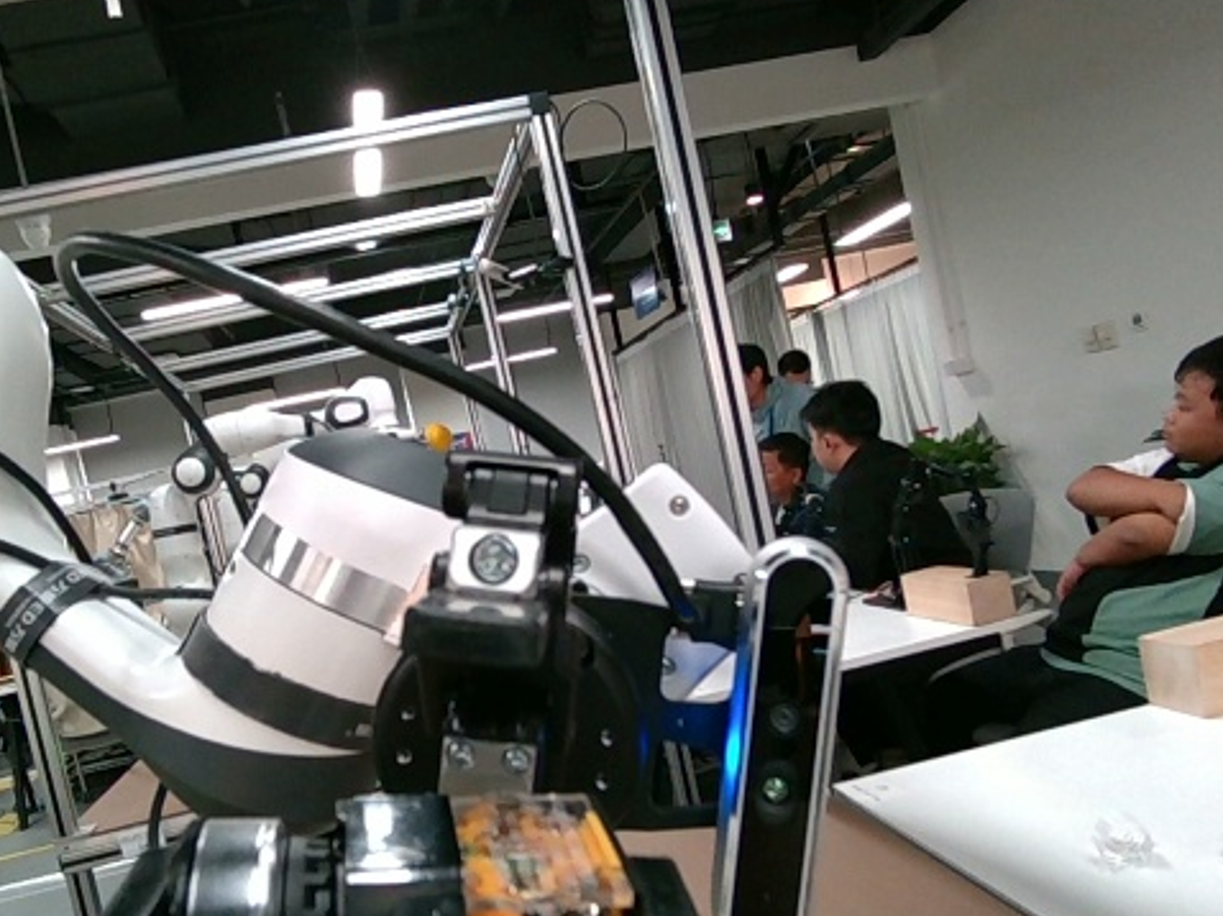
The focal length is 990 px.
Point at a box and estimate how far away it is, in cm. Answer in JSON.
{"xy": [942, 592], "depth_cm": 207.5}
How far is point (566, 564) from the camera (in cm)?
19.1
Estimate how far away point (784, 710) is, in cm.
22.9
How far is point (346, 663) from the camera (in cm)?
32.5
